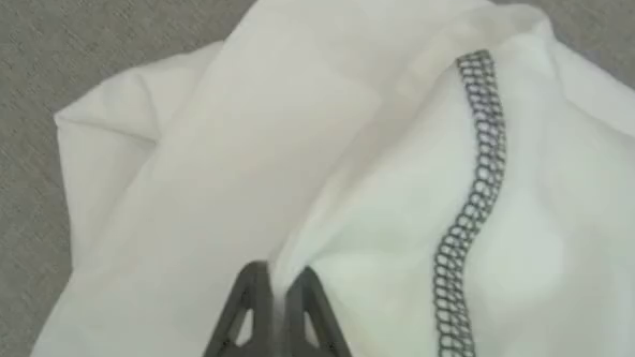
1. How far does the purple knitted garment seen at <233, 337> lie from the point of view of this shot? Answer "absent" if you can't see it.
absent
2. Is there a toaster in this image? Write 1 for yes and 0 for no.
0
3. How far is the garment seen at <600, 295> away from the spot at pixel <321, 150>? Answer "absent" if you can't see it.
3.4 in
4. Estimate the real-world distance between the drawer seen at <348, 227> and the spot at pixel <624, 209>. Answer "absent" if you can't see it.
absent
